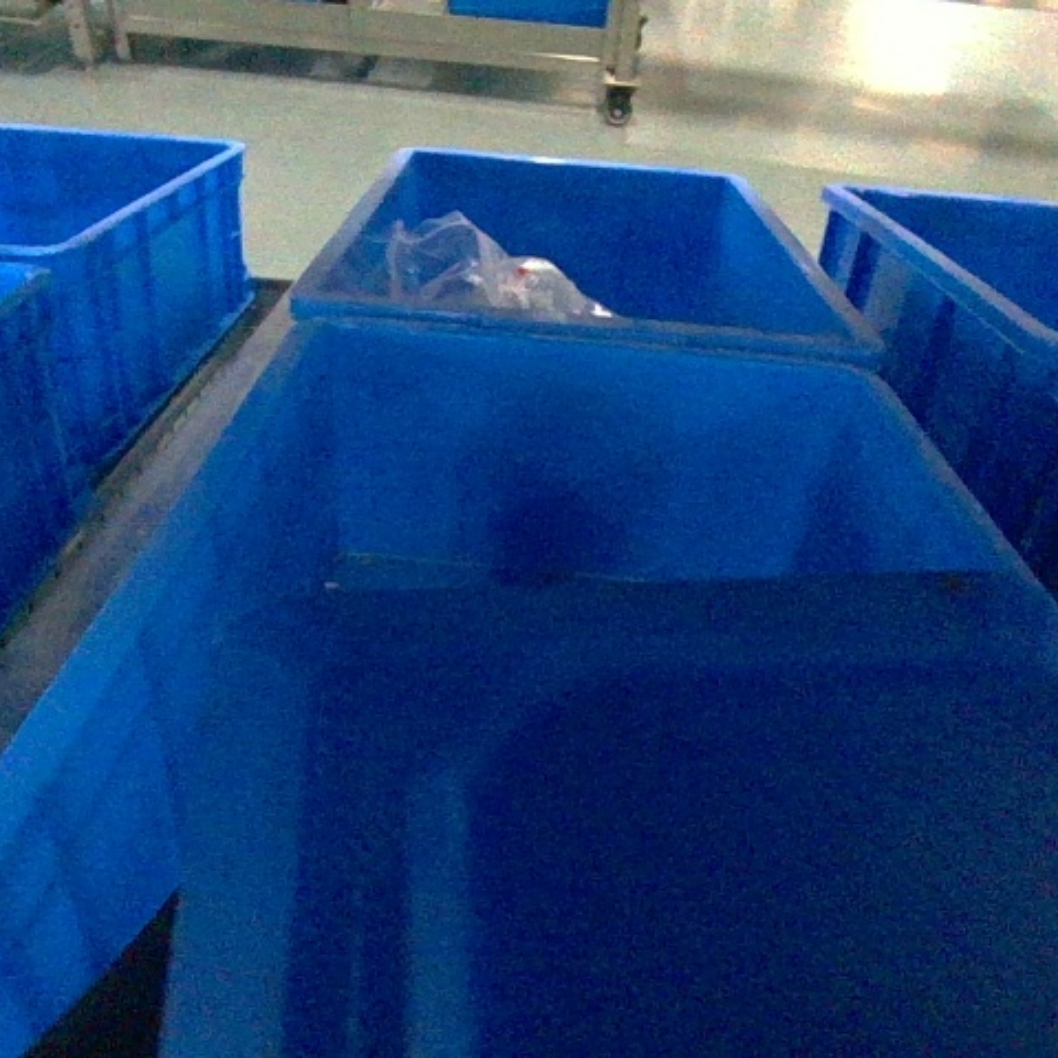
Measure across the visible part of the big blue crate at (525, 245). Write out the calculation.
Physical span ≈ 34.5 cm
Opposite edges: (341, 230), (817, 270)
Apparent span = √((817 − 341)² + (270 − 230)²) = 478 px
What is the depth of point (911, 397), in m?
0.693
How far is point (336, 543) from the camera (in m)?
0.564
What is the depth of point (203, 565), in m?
0.327
